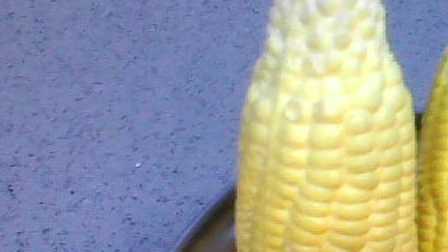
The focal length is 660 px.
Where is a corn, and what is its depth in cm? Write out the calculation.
Location: (327, 238)
Edge pixels: (239, 171), (414, 174)
Size in the image = √((414 − 239)² + (174 − 171)²) = 175 px
Physical size ≈ 4.1 cm
Depth = focal length × physical size / size in the image = 660 × 4.1 / 175 = 15.5 cm
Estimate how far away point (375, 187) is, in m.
0.147
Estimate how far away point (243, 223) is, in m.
0.159
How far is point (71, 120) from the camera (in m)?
0.367
